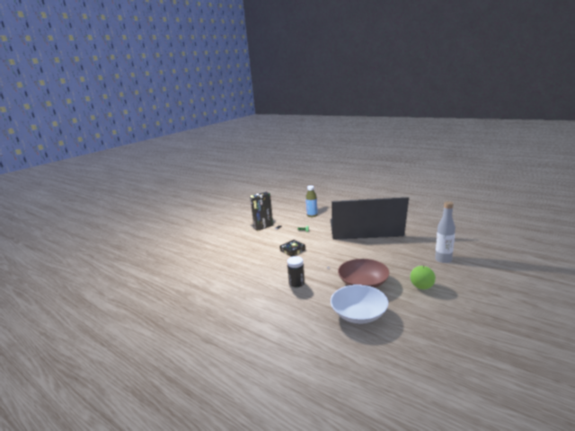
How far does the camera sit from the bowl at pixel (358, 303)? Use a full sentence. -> The camera is separated from the bowl at pixel (358, 303) by 120 centimeters.
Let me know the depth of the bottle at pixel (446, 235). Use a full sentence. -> The distance from the camera to the bottle at pixel (446, 235) is 135 centimeters.
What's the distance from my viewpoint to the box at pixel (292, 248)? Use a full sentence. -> Relative to the camera, the box at pixel (292, 248) sits at a depth of 154 centimeters.
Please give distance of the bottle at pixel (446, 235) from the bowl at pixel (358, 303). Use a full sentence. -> The bowl at pixel (358, 303) lies at a distance from the bottle at pixel (446, 235) of about 43 centimeters.
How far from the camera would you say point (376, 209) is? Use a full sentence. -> The range from the camera to point (376, 209) is 154 centimeters.
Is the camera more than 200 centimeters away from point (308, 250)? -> No.
